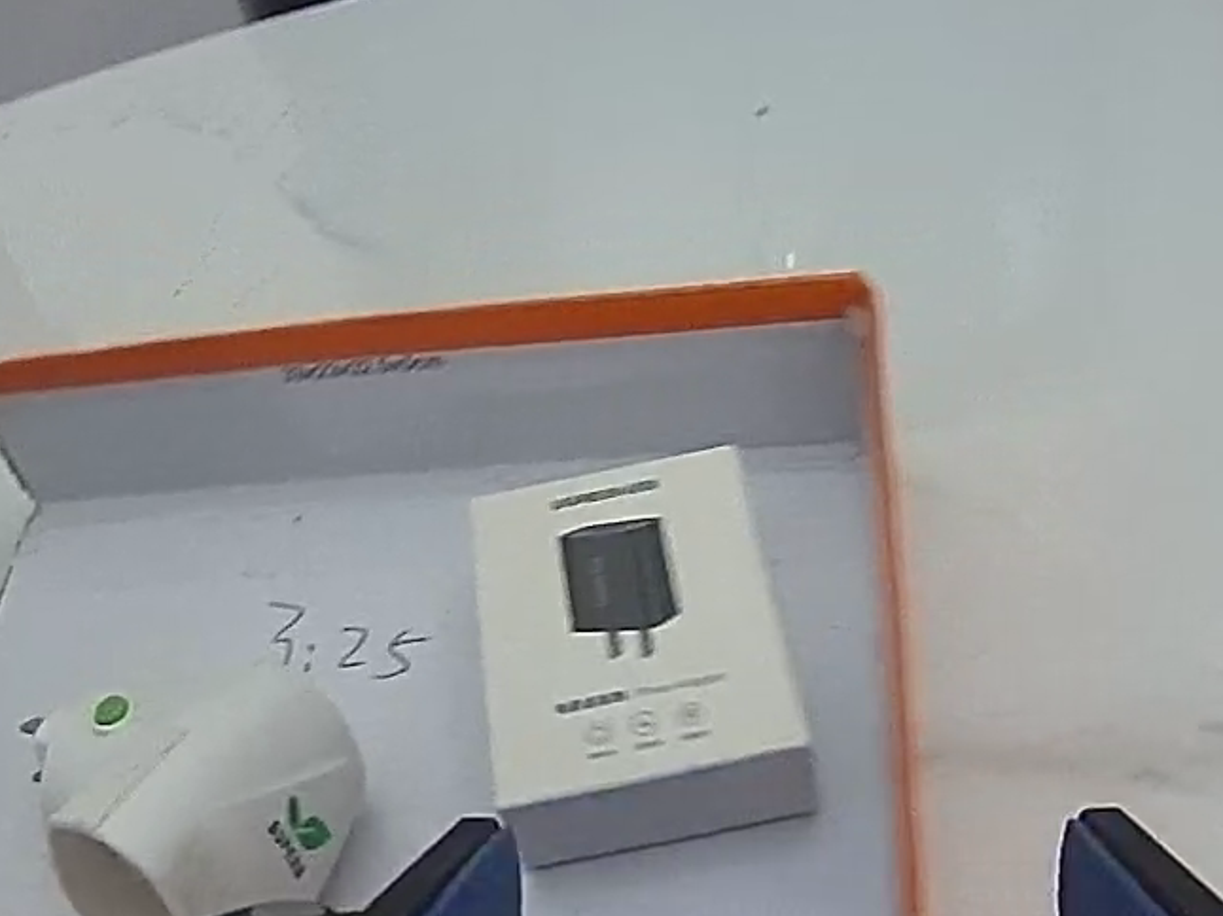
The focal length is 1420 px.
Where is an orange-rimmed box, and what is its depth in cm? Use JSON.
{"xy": [231, 498], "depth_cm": 33.1}
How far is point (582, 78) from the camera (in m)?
0.444
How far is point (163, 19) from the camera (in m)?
1.187
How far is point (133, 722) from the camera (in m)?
0.238
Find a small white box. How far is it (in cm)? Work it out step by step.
Position in the image: (642, 703)
Edge pixels: (485, 685), (778, 627)
Span in the image = sqrt((778 - 485)^2 + (685 - 627)^2) = 299 px
True span ≈ 5.6 cm
Distance = focal length * true span / span in the image = 1420 * 5.6 / 299 = 26.6 cm
